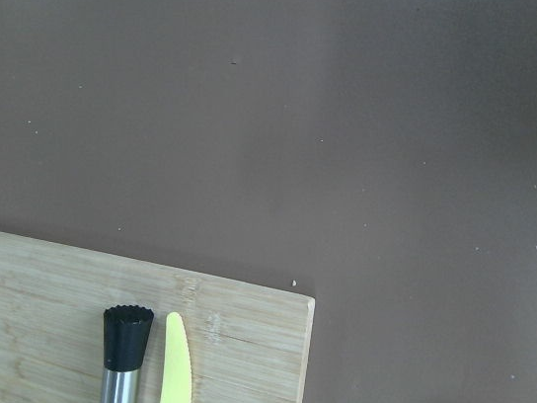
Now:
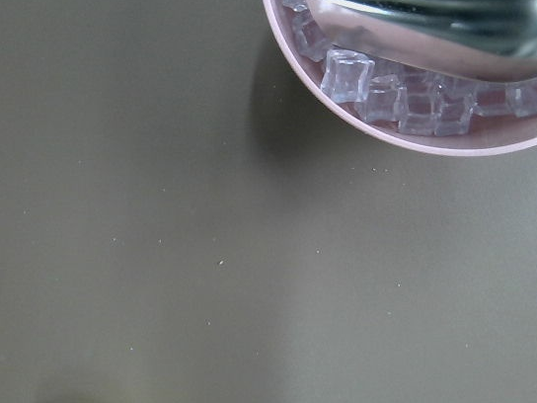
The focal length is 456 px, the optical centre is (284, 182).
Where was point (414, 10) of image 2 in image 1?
out of view
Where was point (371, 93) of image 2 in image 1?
out of view
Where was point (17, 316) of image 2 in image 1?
[367, 340]
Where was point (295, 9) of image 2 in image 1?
out of view
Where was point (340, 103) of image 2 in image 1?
out of view
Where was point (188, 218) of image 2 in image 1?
out of view
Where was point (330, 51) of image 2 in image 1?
out of view
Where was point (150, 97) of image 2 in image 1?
[504, 79]
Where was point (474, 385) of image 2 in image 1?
out of view
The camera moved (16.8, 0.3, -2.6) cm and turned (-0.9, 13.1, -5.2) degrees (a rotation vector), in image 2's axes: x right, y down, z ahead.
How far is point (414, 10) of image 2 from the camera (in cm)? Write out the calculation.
Match in image 1: out of view, so can't triangulate
Depth ≈ 22.4 cm
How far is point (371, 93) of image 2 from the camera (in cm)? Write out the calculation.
Match in image 1: out of view, so can't triangulate
Depth ≈ 25.8 cm
